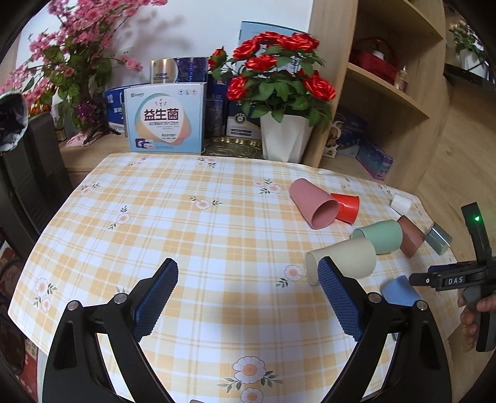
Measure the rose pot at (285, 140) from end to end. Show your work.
Actual span ~ 13.8 cm
Opposite edges: (261, 135), (308, 140)
Span in pixels = sqrt((308 - 261)**2 + (140 - 135)**2) = 47 px
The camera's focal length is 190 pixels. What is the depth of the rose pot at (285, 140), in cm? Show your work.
Depth = focal length * actual span / span in pixels = 190 * 13.8 / 47 = 55.8 cm
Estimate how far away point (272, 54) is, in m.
0.322
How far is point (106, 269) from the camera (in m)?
0.233
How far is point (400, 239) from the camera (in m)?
0.295
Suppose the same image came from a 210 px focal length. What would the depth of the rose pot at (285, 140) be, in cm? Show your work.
Depth = focal length * actual span / span in pixels = 210 * 13.8 / 47 = 61.7 cm
